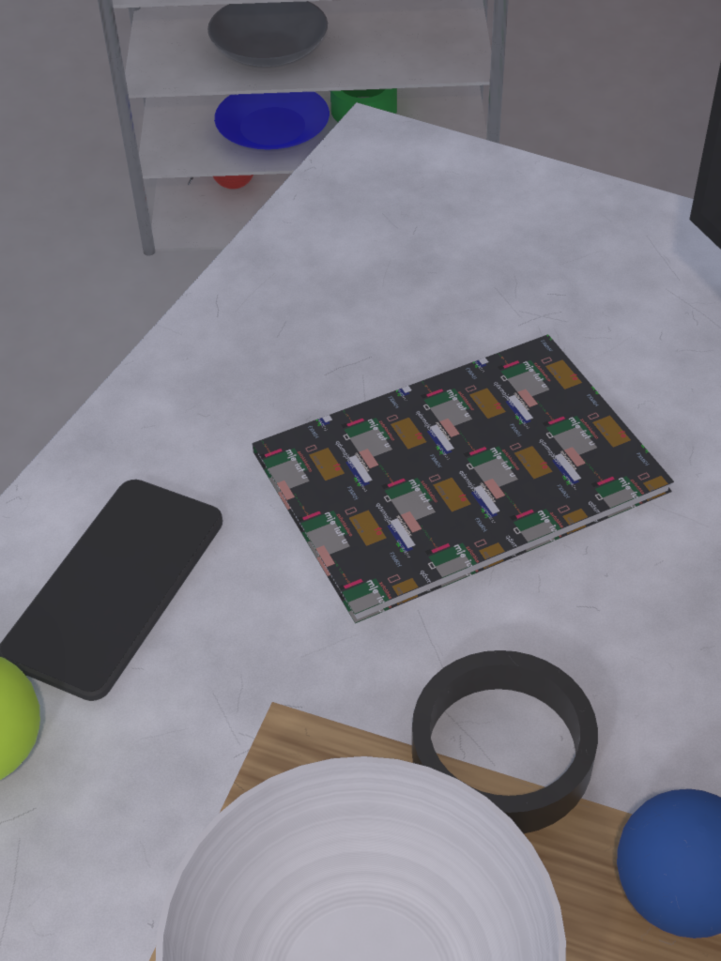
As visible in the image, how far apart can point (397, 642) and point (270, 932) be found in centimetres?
17.9

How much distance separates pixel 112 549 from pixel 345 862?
24.0 centimetres

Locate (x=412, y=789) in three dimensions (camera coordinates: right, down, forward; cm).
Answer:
(2.5, 14.7, 65.6)

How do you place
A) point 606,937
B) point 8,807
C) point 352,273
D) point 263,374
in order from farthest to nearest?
1. point 352,273
2. point 263,374
3. point 8,807
4. point 606,937

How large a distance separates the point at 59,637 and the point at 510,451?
0.29 meters

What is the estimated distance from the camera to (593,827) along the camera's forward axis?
27.08 inches

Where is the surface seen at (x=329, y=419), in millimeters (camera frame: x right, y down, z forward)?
(-20, -38, 862)

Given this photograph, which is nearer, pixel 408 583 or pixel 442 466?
pixel 408 583

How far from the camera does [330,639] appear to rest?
765mm

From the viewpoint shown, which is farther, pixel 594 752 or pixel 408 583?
pixel 408 583

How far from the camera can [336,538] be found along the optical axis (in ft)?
2.62

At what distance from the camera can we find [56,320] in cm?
212.5

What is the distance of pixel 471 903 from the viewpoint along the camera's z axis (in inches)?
25.45

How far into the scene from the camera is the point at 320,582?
79.1cm

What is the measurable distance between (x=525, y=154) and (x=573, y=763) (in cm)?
53.8

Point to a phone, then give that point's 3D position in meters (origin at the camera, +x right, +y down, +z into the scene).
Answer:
(111,589), at (-0.141, 0.062, 0.781)

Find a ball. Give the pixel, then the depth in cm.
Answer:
(675, 862), 61.0 cm

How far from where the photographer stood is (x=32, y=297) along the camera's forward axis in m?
2.16

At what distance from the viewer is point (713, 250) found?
0.97m
